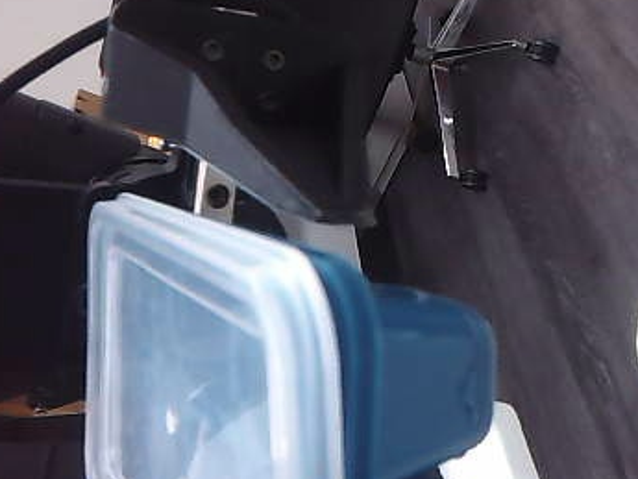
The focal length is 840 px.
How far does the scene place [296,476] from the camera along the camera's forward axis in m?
0.096

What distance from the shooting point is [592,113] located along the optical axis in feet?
5.832

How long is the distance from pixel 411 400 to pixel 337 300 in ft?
0.063

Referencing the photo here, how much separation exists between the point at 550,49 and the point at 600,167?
415mm

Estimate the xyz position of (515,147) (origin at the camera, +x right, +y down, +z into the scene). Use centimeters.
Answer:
(49.2, -23.2, 206.9)

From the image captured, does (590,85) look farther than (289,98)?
Yes

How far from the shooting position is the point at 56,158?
285 mm

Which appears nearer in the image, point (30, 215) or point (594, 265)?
point (30, 215)

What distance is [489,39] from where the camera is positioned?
2320mm

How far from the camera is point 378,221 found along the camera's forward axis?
2.824 meters

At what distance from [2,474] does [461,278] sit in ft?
5.893

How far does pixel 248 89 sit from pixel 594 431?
1.510 meters

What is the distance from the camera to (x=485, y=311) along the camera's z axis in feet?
6.719

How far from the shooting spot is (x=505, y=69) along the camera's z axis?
2.209 m

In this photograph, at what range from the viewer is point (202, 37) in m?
0.207

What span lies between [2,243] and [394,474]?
0.181 m

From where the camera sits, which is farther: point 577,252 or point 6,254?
point 577,252

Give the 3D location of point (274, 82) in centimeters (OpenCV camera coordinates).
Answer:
(-1.1, -3.9, 21.1)

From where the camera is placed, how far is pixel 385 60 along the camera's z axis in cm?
201.2

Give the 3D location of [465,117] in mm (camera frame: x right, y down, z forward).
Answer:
(420, -352, 2384)

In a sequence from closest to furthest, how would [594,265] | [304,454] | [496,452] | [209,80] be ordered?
[304,454]
[209,80]
[496,452]
[594,265]

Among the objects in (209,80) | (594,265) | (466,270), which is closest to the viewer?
(209,80)

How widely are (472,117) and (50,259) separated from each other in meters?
2.159
